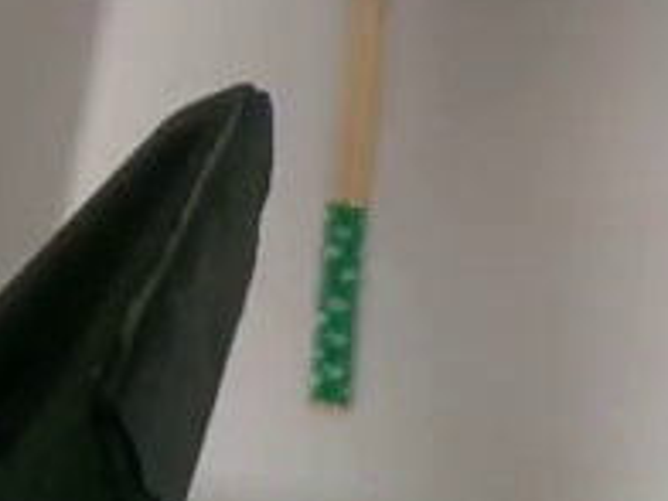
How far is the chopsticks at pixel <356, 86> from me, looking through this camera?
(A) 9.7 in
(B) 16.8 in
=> B
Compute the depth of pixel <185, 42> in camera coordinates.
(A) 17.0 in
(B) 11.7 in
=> A
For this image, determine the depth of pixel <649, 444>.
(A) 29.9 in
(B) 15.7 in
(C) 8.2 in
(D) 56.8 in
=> B
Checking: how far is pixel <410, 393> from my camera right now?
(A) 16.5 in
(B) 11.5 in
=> A
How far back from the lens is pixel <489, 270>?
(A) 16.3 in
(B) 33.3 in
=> A
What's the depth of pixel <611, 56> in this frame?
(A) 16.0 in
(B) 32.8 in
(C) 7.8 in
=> A
